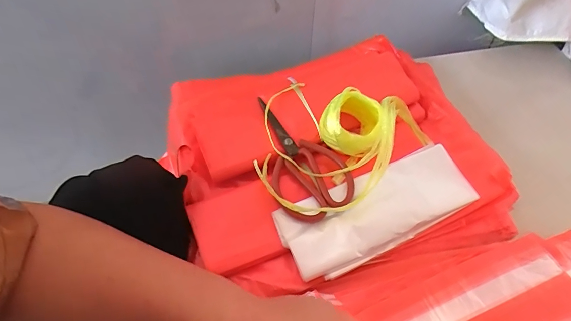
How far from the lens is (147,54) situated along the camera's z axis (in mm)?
813

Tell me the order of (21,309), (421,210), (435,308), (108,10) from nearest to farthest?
1. (21,309)
2. (435,308)
3. (421,210)
4. (108,10)

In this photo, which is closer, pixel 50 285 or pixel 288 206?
pixel 50 285

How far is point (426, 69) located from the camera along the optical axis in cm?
63.6

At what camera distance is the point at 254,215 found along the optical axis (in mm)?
458

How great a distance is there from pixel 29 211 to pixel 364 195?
353 mm

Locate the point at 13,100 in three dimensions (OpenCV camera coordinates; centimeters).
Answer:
(-61.5, -13.6, 77.4)

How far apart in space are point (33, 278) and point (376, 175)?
14.38 inches

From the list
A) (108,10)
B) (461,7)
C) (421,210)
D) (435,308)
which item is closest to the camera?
(435,308)

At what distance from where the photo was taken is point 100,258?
0.984 ft

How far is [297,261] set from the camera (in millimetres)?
422

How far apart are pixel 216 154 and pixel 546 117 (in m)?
0.670

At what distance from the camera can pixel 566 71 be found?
66.2 cm

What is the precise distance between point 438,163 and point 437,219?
75 mm

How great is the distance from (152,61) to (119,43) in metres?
0.111

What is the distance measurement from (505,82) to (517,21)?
0.431 ft

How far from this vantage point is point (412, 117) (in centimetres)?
53.4

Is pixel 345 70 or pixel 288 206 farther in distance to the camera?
pixel 345 70

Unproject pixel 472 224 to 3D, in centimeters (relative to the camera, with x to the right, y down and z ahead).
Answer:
(25.6, 8.8, 46.8)

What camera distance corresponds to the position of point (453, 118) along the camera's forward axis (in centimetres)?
54.7

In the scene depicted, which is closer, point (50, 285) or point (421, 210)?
point (50, 285)

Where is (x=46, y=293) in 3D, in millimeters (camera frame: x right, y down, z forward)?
(-202, 112, 289)

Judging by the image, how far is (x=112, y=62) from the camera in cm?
85.3
